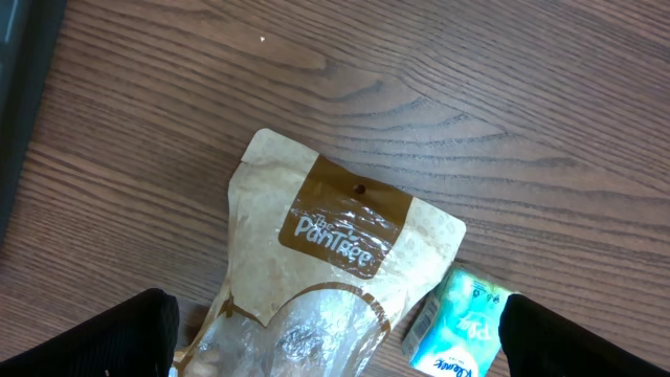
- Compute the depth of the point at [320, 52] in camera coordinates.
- Roughly 224 millimeters
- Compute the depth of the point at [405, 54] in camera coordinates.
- Roughly 226 millimeters
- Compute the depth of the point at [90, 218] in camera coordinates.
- Roughly 236 millimeters
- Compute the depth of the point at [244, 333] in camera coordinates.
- Roughly 210 millimeters
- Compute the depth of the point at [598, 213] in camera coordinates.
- Roughly 241 millimeters
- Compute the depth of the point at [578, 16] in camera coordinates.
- Roughly 224 millimeters
